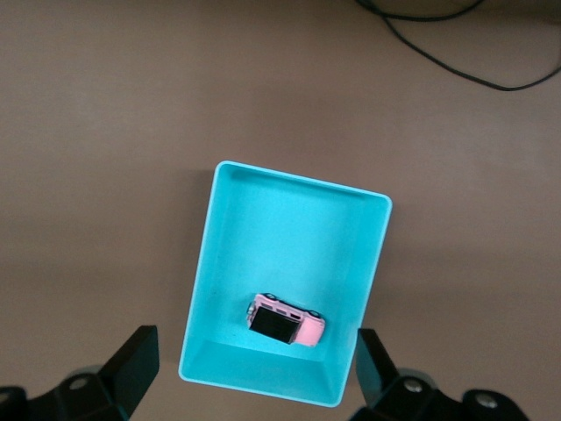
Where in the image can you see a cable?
[450,69]

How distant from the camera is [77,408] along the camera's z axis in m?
0.094

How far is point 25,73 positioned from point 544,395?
3.113 feet

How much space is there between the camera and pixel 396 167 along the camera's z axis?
0.506 m

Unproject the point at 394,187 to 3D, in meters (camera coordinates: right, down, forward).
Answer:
(0.167, -0.037, 0.509)

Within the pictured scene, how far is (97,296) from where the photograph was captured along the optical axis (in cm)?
52.6

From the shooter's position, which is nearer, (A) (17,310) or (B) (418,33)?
(B) (418,33)

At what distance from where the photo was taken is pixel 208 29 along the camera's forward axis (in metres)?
0.480

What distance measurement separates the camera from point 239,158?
500 millimetres

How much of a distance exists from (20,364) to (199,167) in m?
0.428

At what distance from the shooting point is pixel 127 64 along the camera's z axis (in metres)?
0.484

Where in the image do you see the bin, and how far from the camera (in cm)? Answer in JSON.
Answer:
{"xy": [289, 237], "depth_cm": 52.4}

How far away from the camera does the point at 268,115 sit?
495 mm

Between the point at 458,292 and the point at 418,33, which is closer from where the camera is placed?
the point at 418,33

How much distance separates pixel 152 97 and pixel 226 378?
41.1 cm

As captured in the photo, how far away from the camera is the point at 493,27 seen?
487mm

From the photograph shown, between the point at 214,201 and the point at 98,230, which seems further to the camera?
the point at 98,230

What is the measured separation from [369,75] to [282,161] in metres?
0.177

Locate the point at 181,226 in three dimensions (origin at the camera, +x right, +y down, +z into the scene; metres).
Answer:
(-0.153, 0.023, 0.514)
